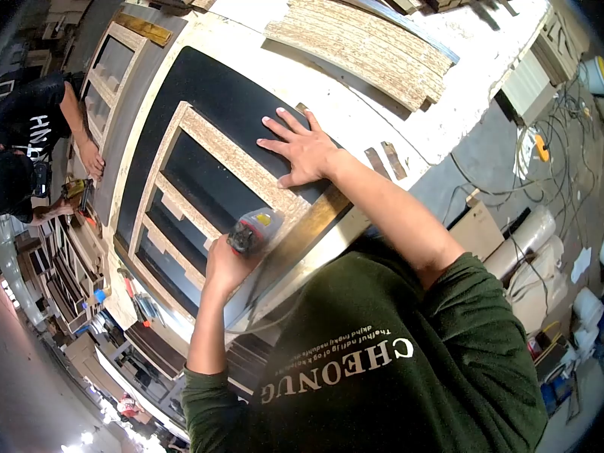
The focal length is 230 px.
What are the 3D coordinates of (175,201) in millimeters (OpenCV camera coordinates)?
(-306, -61, 500)

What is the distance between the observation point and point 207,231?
49.7 cm

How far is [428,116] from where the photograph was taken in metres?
0.33

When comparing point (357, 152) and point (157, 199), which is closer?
point (357, 152)

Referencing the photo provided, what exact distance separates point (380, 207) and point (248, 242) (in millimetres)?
174

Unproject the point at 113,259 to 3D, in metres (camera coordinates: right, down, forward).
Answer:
(-0.832, 0.140, 0.769)

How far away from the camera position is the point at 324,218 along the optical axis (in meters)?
0.42

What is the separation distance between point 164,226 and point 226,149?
30.0 cm

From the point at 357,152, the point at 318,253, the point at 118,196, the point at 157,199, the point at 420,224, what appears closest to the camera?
the point at 420,224

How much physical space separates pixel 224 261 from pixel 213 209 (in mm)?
217

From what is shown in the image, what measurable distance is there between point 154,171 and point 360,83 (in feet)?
1.68

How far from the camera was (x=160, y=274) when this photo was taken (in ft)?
2.09

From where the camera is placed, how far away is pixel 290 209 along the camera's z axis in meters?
0.43

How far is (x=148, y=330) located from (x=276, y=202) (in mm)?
912

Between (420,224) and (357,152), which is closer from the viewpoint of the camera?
(420,224)

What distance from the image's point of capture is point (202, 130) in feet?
1.39

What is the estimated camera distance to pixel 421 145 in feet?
1.17

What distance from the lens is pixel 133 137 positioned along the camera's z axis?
53.2 centimetres

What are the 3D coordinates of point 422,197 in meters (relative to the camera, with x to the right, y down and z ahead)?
(0.675, -0.166, 1.167)

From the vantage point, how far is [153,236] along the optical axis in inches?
22.47

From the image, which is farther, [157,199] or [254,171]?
[157,199]

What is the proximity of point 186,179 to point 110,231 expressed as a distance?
561 mm

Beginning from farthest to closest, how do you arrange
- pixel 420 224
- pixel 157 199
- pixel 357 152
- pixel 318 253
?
pixel 157 199 > pixel 318 253 > pixel 357 152 > pixel 420 224
